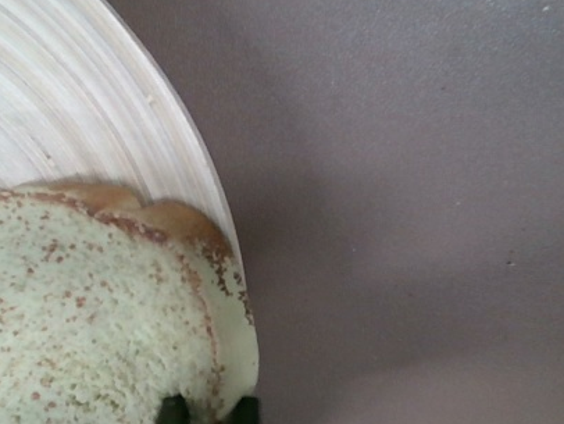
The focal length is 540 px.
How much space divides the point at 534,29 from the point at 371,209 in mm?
76

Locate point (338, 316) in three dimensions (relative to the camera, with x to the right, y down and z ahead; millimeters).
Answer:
(20, 38, 197)

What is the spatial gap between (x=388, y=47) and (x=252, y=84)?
0.046 metres

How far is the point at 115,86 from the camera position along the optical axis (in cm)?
14.7

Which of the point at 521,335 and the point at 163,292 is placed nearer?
the point at 163,292

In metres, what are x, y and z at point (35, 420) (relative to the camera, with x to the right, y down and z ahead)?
(-0.077, 0.065, 0.159)

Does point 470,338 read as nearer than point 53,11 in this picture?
No

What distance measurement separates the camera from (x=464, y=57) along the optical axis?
17.9 centimetres

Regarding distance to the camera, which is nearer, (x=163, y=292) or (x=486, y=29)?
(x=163, y=292)

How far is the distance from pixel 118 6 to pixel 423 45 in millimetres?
103

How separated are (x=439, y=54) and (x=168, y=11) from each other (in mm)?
91

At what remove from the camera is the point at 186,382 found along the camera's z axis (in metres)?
0.144

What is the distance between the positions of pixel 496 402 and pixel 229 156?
13.2 cm

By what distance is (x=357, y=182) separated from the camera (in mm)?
188

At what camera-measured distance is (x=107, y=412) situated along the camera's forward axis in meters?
0.155

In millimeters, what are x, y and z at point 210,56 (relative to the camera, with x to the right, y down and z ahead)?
(-25, -53, 184)

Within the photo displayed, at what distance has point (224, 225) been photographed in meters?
0.147

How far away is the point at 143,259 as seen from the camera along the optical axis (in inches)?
5.45

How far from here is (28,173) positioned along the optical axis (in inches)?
6.57

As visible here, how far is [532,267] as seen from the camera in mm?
189

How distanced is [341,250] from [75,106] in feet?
0.328
